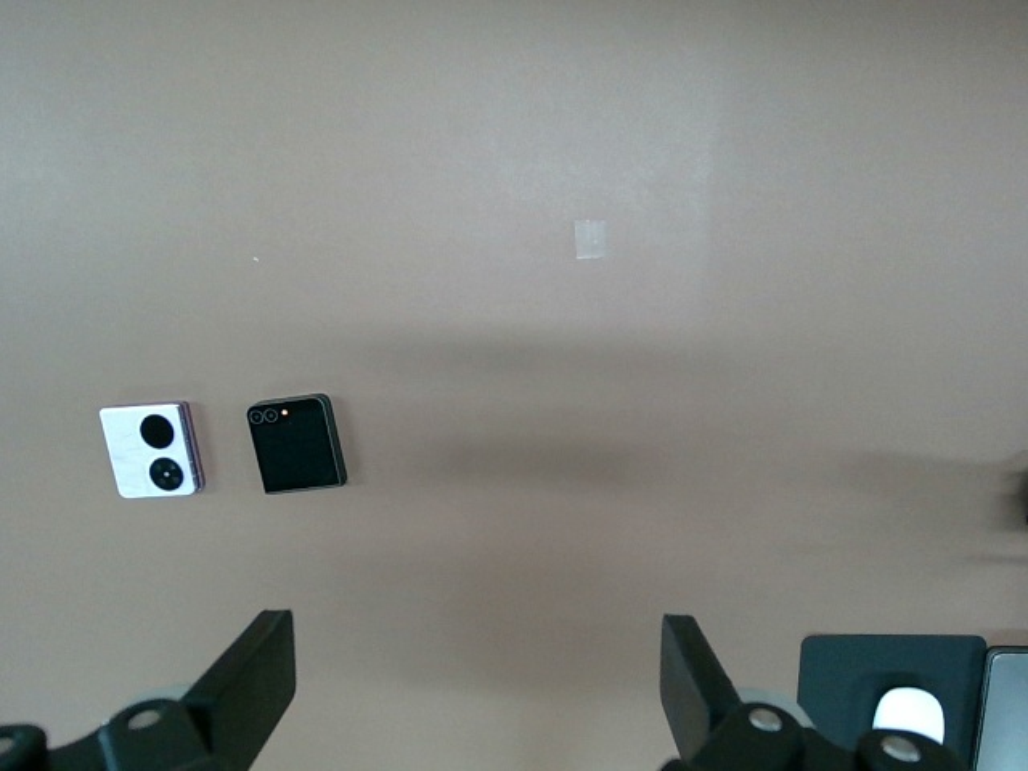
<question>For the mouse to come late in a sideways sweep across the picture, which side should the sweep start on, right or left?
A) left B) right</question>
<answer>A</answer>
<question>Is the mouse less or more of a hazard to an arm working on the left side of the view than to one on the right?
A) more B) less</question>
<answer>B</answer>
